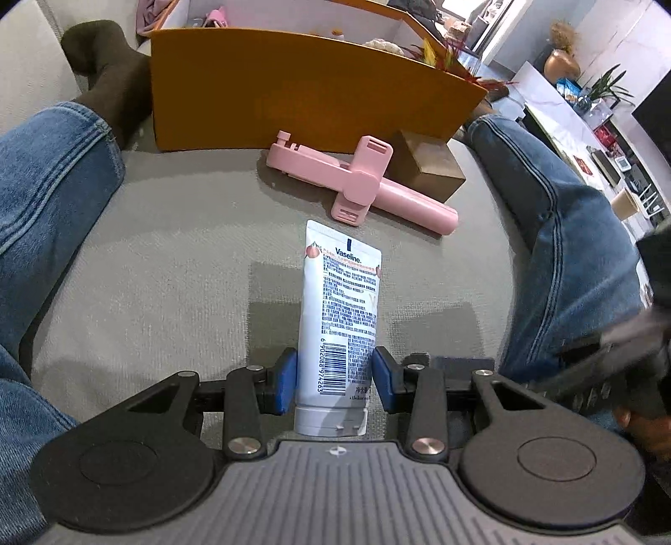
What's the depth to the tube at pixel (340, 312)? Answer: 13.8 cm
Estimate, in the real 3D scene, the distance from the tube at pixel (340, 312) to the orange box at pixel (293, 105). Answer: 16.6 cm
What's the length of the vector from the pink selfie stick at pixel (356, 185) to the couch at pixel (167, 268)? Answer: 14.2 cm
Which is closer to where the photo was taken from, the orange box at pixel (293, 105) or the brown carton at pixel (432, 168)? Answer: the orange box
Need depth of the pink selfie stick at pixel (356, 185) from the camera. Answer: 21.9 cm
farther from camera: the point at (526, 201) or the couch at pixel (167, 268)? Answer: the point at (526, 201)
